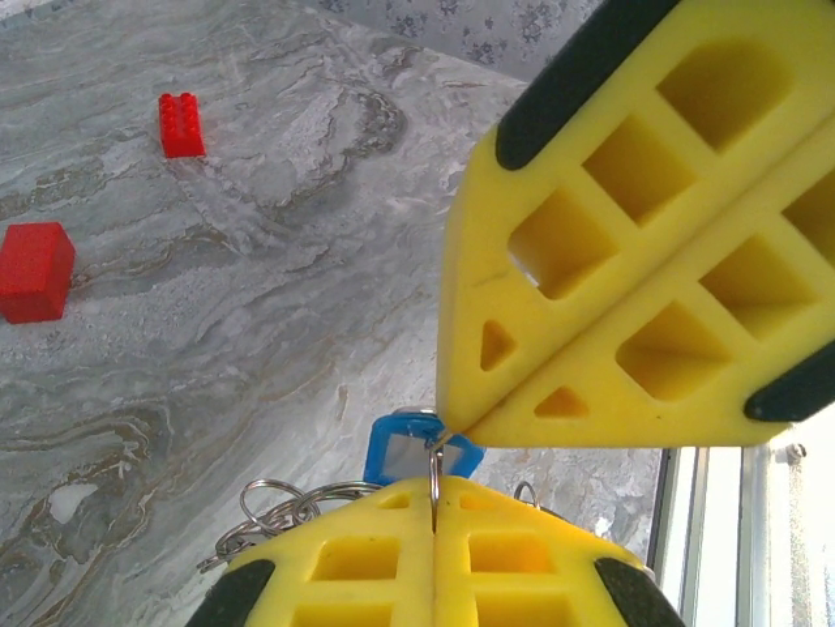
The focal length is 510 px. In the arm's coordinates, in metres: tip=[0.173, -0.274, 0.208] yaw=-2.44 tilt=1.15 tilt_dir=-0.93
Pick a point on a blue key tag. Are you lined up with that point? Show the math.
Blue key tag: at (401, 438)
Where the gripper would land if lowered vertically: (431, 507)
Error right in the picture ≈ -0.004 m
Error up in the picture ≈ 0.024 m
Picture right, in the arm's axes = (cos(yaw), sin(yaw)) = (cos(-2.44), sin(-2.44)) = (-0.764, -0.645)
Picture up, in the arm's axes = (-sin(yaw), cos(yaw)) = (0.645, -0.764)
Move = error right × picture right + error up × picture up = -0.004 × (-0.764, -0.645) + 0.024 × (0.645, -0.764) = (0.019, -0.016) m
Target = tip + move = (0.173, -0.274) + (0.019, -0.016) = (0.192, -0.290) m
Distance to move = √(0.019² + (-0.016)²) = 0.025 m
Lined up (within 0.02 m)? 0.025 ≥ 0.02, so no
